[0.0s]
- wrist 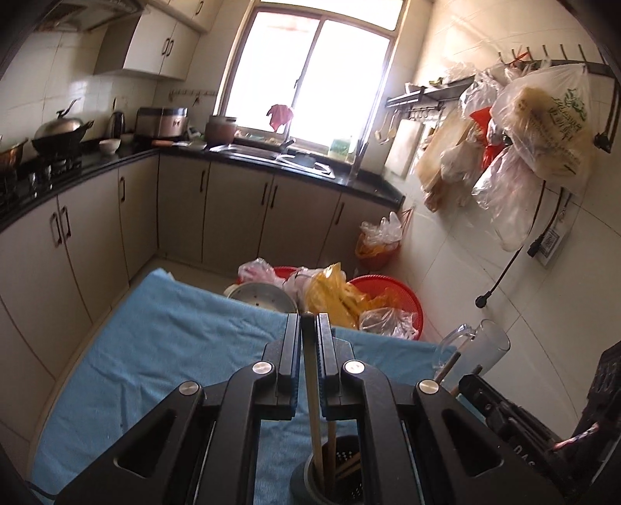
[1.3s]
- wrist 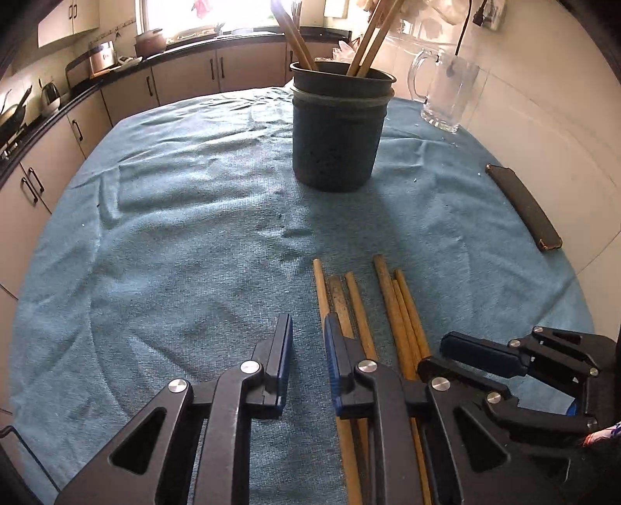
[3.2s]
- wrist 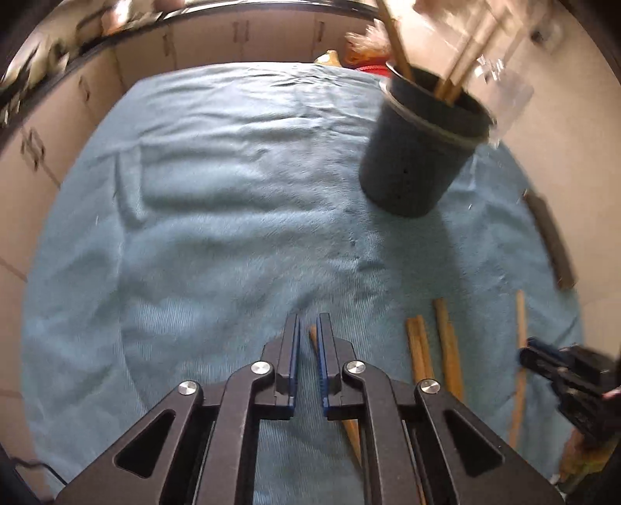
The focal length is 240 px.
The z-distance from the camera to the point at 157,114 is 0.21 m.
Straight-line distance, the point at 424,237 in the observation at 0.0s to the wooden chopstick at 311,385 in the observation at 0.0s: 0.99 m.
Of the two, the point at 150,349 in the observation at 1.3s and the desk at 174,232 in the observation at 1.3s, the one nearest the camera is the point at 150,349 in the observation at 1.3s.
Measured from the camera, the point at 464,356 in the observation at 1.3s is 0.12 m away.
